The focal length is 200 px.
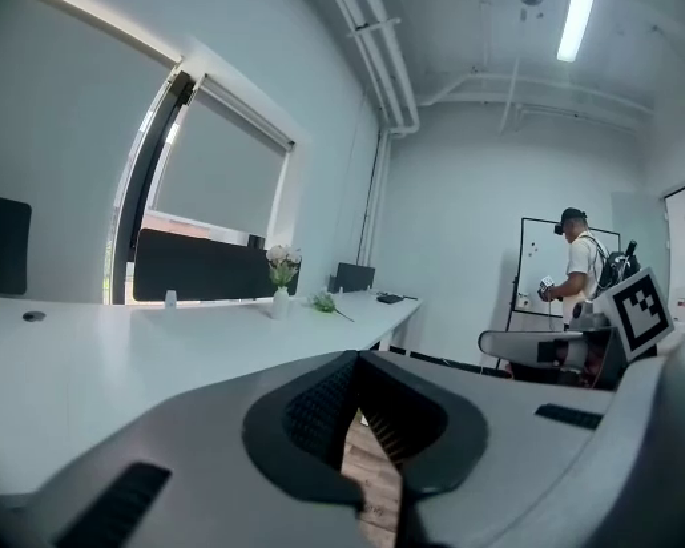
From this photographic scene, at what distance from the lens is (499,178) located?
5.902 ft

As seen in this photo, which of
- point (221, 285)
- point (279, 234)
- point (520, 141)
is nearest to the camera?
point (221, 285)

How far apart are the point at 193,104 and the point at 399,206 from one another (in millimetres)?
2160

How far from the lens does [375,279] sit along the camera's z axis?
2.379 m

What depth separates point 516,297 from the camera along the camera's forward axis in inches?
58.18

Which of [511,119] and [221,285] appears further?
[511,119]

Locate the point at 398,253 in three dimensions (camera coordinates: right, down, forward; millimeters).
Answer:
(653, -237, 2284)

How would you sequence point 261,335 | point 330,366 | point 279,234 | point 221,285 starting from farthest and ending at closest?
1. point 279,234
2. point 221,285
3. point 261,335
4. point 330,366

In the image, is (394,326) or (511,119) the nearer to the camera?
(394,326)

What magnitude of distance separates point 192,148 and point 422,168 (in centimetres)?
233.7

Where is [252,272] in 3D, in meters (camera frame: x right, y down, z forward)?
(-0.410, -0.005, 0.877)

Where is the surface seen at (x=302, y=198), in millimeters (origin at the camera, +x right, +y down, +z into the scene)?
(-252, -465, 1187)

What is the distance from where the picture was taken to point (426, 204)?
2152 mm

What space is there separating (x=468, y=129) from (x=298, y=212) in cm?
247.1

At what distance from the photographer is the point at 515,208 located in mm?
1747

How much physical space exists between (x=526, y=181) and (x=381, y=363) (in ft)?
9.375

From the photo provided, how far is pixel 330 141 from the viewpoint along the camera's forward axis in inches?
51.63

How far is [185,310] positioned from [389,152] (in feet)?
8.385

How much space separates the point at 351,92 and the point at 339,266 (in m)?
1.582

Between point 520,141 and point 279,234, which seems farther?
point 520,141

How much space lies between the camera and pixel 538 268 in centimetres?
139.3

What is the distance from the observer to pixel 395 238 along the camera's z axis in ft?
7.521

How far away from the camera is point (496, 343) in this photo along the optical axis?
0.483 ft
